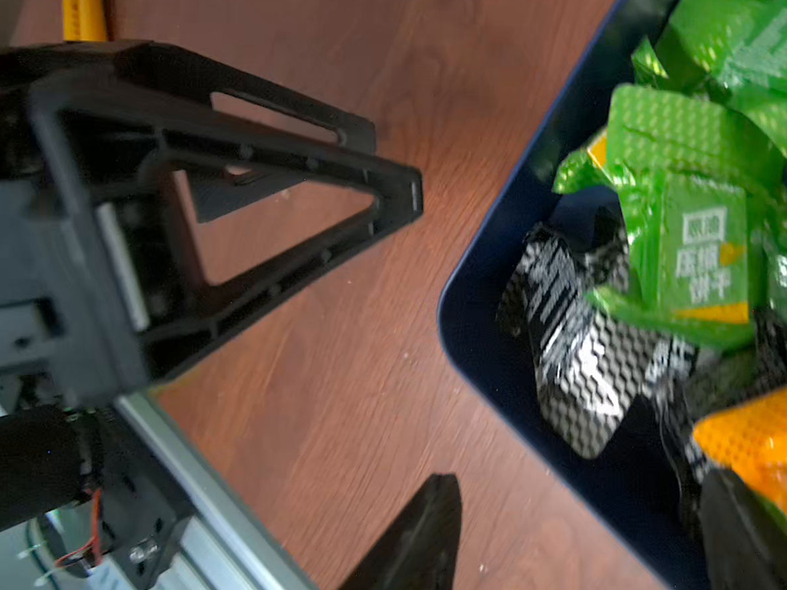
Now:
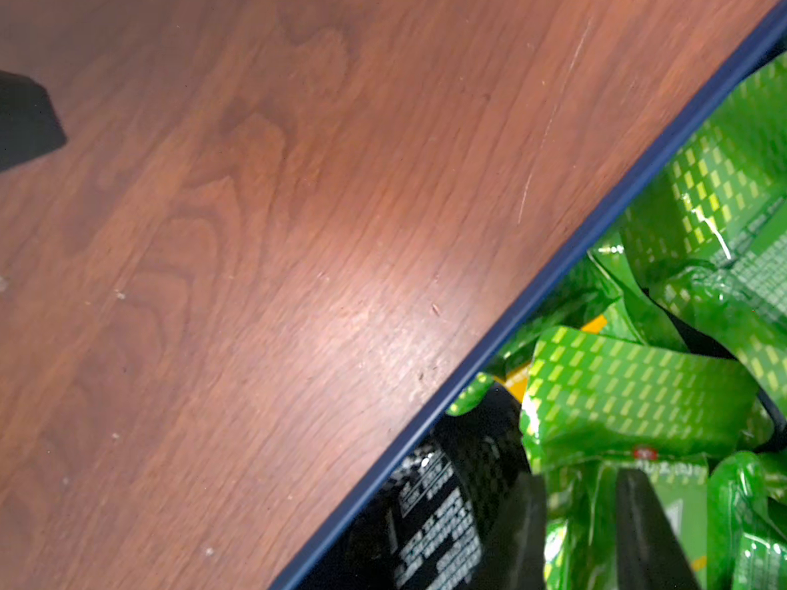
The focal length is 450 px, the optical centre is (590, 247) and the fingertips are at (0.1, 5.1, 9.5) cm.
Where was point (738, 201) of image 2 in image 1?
[736, 22]
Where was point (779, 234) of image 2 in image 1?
[764, 28]
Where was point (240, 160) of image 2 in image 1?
[414, 86]
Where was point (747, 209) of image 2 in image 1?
[743, 24]
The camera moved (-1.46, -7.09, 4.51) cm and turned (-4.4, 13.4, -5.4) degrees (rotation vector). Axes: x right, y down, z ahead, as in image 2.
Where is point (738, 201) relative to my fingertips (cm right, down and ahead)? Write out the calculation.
Match in image 1: (736, 22)
Lens distortion: small, but non-square pixels can throw off triangulation
Depth by eye ~ 10.9 cm
Right of the camera = (x - centre x) * depth / focal length = (738 - 590) * 10.9 / 450 = 3.6 cm
Down from the camera = (y - centre y) * depth / focal length = (201 - 247) * 10.9 / 450 = -1.1 cm
From the fingertips = (right, down, depth) - fingertips = (3.6, -1.1, 10.9) - (0.1, 5.1, 9.5) = (3.5, -6.2, 1.4) cm
Between the fingers? no
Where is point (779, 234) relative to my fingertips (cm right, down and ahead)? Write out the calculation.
Match in image 1: (764, 28)
Lens distortion: small, but non-square pixels can throw off triangulation
Depth by eye ~ 10.5 cm
Right of the camera = (x - centre x) * depth / focal length = (779 - 590) * 10.5 / 450 = 4.4 cm
Down from the camera = (y - centre y) * depth / focal length = (234 - 247) * 10.5 / 450 = -0.3 cm
From the fingertips = (right, down, depth) - fingertips = (4.4, -0.3, 10.5) - (0.1, 5.1, 9.5) = (4.3, -5.4, 1.0) cm
Between the fingers? no
